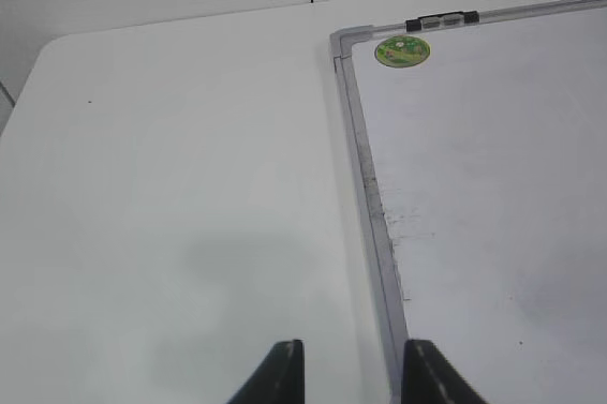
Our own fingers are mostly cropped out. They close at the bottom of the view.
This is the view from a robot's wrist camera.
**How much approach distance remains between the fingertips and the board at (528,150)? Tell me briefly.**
Close to 33 cm.

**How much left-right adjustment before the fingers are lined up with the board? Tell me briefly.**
Should be 15 cm to the right.

